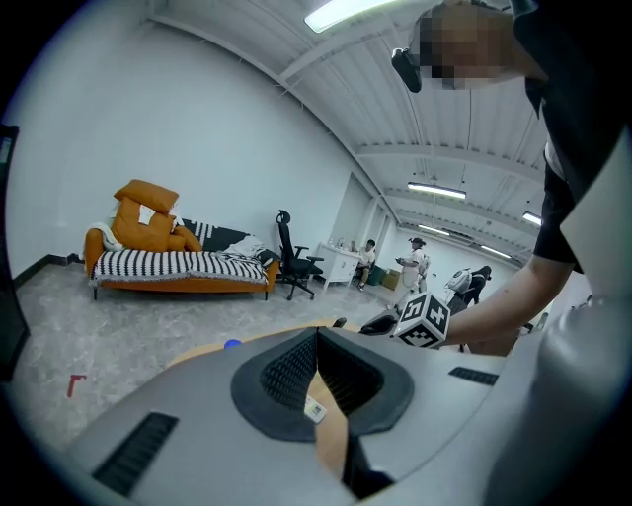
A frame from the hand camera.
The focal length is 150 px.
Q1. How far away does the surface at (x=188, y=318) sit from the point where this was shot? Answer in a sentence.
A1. It's about 0.91 meters away.

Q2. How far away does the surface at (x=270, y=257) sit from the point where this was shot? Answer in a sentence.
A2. It's about 1.55 meters away.

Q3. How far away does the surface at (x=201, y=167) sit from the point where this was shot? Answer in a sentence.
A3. It's about 1.24 meters away.

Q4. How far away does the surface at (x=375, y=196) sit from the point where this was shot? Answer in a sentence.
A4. It's about 3.99 meters away.

